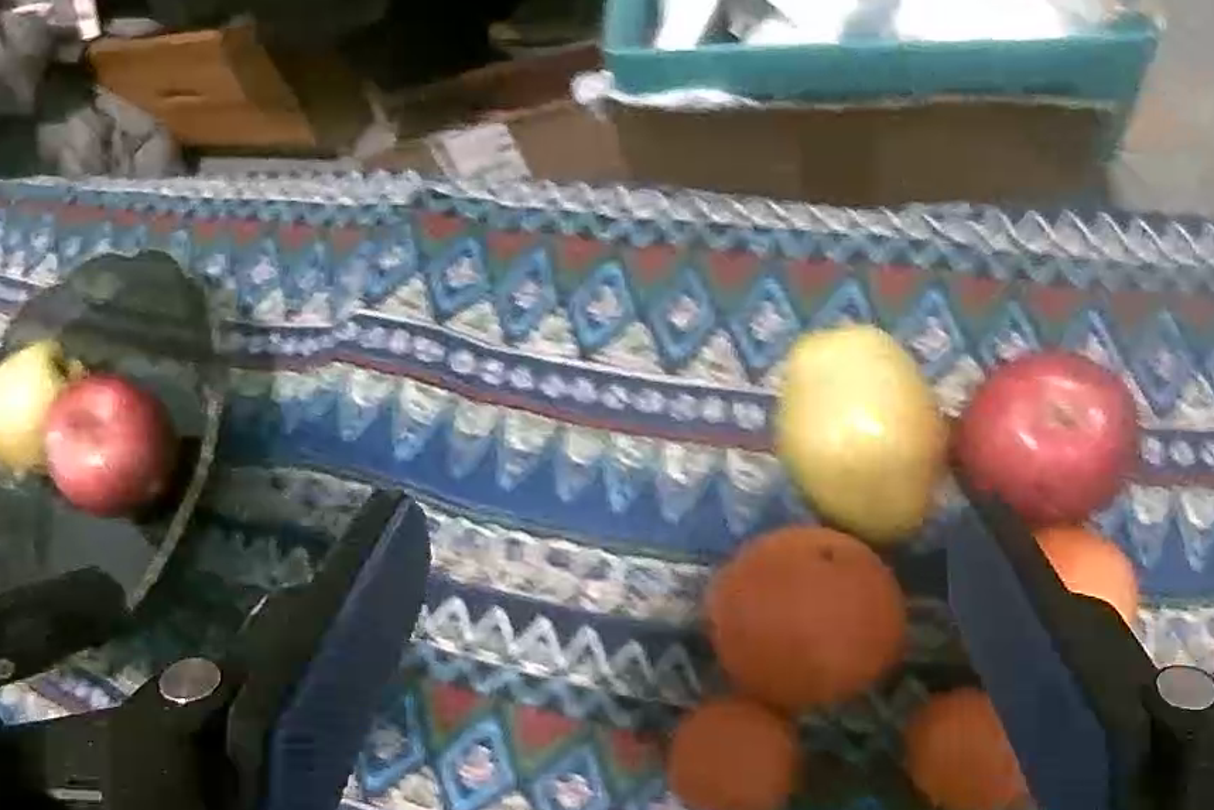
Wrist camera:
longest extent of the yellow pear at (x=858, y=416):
8.2 cm
